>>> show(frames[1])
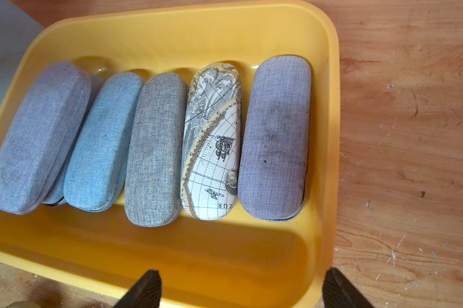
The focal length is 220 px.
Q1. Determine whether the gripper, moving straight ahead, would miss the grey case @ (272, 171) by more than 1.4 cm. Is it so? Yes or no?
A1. Yes.

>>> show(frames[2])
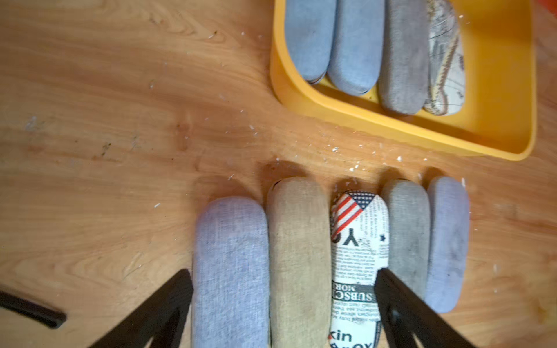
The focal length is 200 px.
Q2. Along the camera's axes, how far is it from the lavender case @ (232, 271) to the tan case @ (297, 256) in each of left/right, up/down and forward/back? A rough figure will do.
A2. Right by 5 cm; up by 1 cm; forward by 1 cm.

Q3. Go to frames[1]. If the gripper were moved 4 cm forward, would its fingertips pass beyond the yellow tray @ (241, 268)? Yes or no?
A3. No.

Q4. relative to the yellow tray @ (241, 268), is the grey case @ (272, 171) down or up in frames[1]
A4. Up.

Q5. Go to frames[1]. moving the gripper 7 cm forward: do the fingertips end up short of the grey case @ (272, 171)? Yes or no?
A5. Yes.

